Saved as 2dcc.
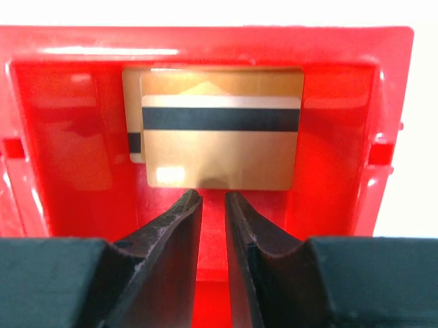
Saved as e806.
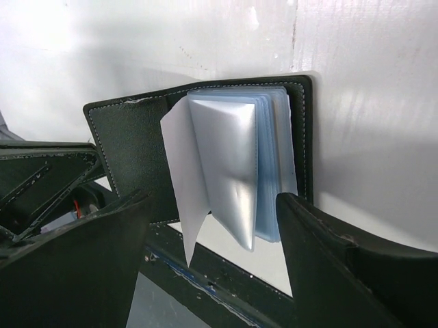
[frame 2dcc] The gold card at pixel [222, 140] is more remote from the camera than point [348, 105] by 0.06 meters.
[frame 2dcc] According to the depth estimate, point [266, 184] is 0.15 meters from the camera.
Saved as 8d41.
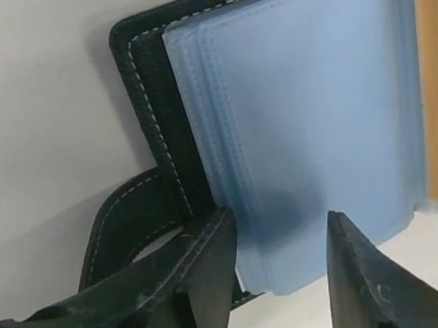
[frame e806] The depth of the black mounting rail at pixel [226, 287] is 0.27 meters.
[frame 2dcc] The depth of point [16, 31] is 0.07 meters.
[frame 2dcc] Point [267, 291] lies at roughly 0.05 meters from the camera.
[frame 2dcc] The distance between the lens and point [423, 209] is 0.17 meters.
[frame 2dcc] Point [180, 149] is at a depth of 0.15 meters.
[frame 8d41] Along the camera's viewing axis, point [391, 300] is 0.08 meters out.
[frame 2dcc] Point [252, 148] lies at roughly 0.15 meters from the camera.
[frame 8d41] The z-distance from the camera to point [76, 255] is 0.14 meters.
